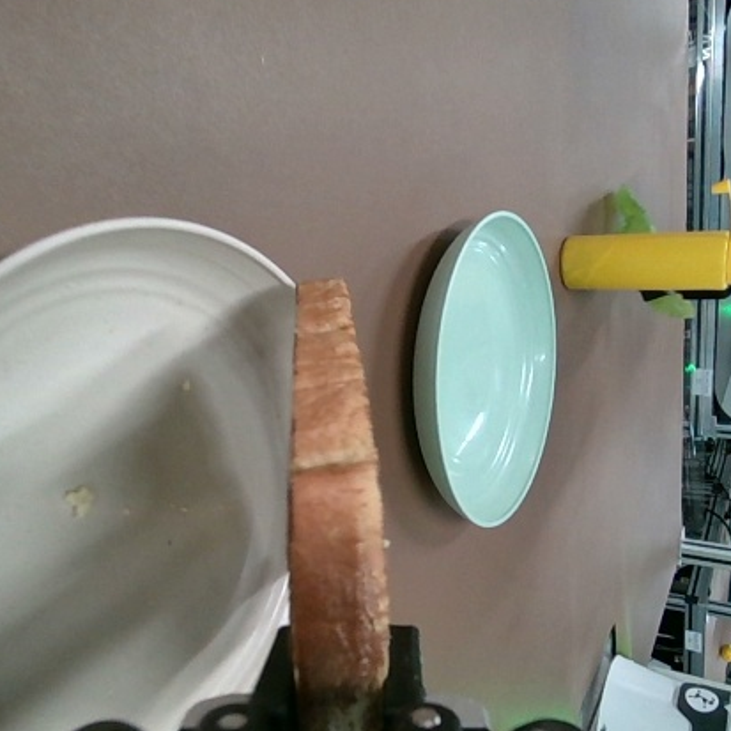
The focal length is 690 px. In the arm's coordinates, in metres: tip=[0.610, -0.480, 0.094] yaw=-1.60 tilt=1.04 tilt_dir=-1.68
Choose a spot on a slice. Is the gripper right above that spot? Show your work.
Slice: at (337, 540)
Where the gripper would land: (94, 586)
Offset right in the image ≈ -0.028 m (measured parallel to the ground, though from here the point appears right of the landing spot)
Offset up in the image ≈ 0.044 m
Image right, in the arm's axes = (cos(yaw), sin(yaw)) = (cos(-1.60), sin(-1.60)) = (-0.029, -1.000)
Image up, in the arm's axes = (-sin(yaw), cos(yaw)) = (1.000, -0.029)
Move = offset right · image right + offset up · image up = -0.028 · (-0.029, -1.000) + 0.044 · (1.000, -0.029) = (0.045, 0.027) m
New position = tip + move = (0.610, -0.480) + (0.045, 0.027) = (0.655, -0.453) m
Distance to move = √(0.045² + 0.027²) = 0.052 m
Lined up (within 0.02 m)? 0.052 ≥ 0.02, so no
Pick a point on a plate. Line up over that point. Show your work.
Plate: at (11, 558)
Where the gripper would land: (94, 586)
Offset right in the image ≈ -0.026 m
Offset up in the image ≈ 0.018 m
Image right, in the arm's axes = (cos(yaw), sin(yaw)) = (cos(-1.60), sin(-1.60)) = (-0.029, -1.000)
Image up, in the arm's axes = (-sin(yaw), cos(yaw)) = (1.000, -0.029)
Move = offset right · image right + offset up · image up = -0.026 · (-0.029, -1.000) + 0.018 · (1.000, -0.029) = (0.019, 0.025) m
New position = tip + move = (0.610, -0.480) + (0.019, 0.025) = (0.629, -0.455) m
Distance to move = √(0.019² + 0.025²) = 0.031 m
Lined up before the move (within 0.02 m)? 0.031 ≥ 0.02, so no
